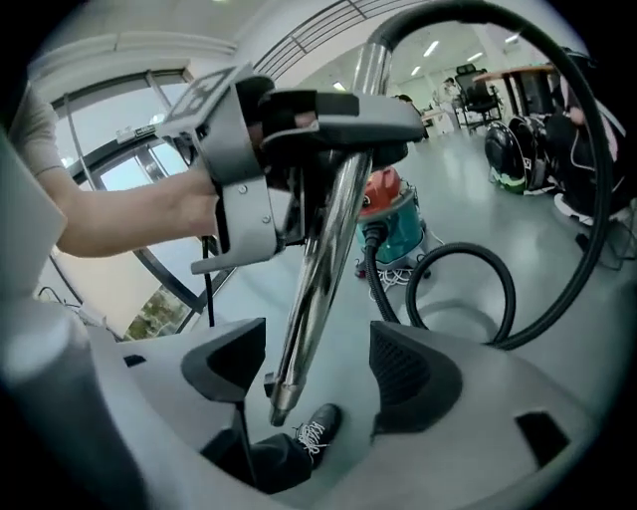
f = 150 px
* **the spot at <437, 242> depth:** 63.5 centimetres
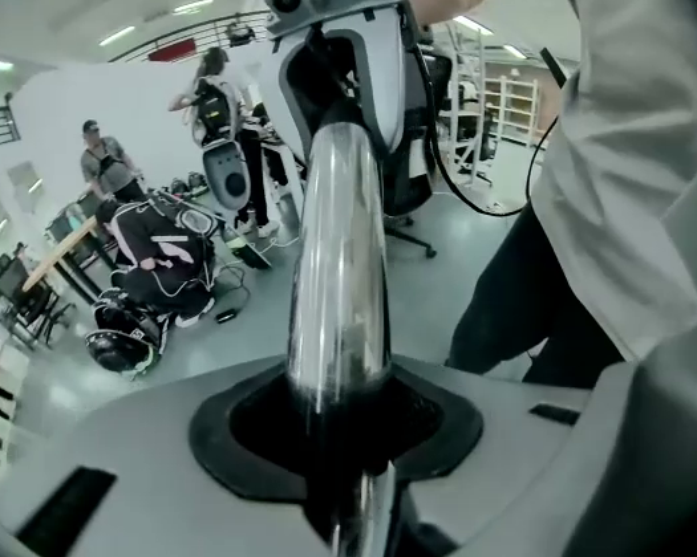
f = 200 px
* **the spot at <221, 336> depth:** 99.0 centimetres
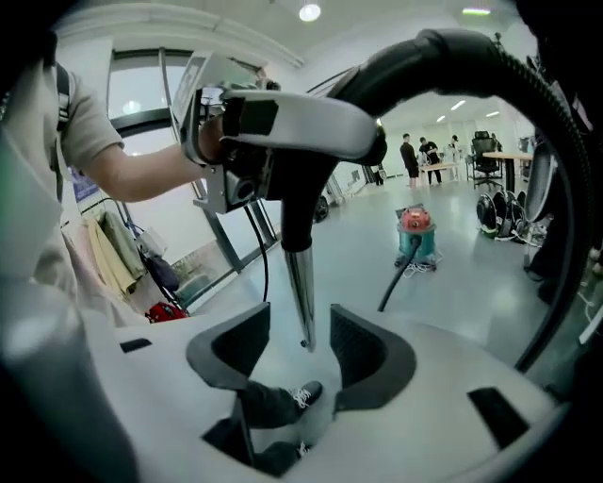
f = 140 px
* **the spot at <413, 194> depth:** 278.4 centimetres
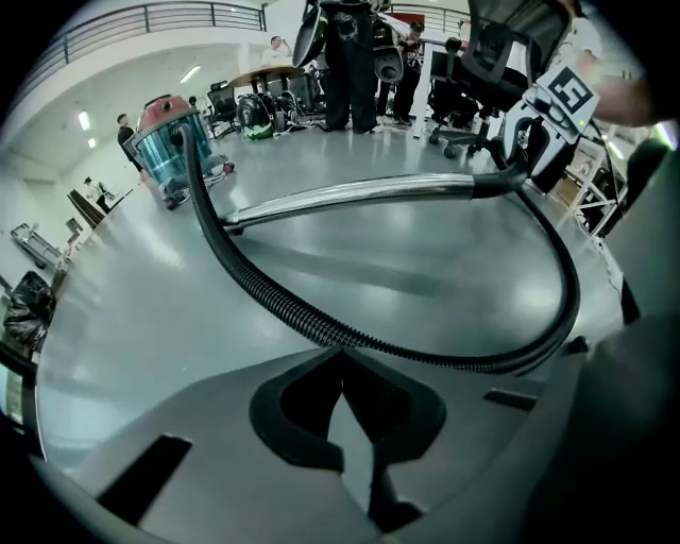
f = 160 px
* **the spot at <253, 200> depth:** 42.6 centimetres
